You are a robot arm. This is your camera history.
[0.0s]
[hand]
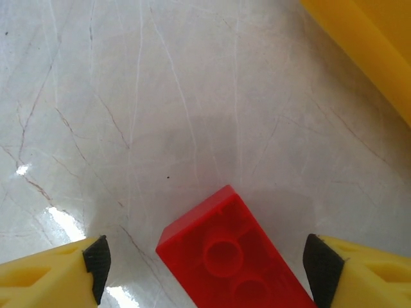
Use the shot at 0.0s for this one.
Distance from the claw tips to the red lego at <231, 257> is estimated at 15 millimeters.
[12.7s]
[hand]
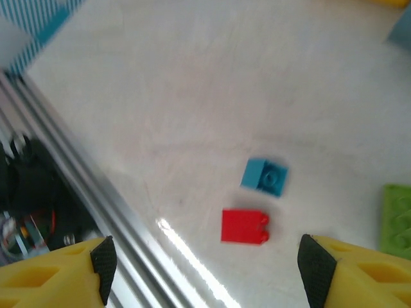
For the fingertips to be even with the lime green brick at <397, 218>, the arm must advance 103 millimeters.
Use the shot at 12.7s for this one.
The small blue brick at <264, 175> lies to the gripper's right.
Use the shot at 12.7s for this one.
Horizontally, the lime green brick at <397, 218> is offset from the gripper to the right.
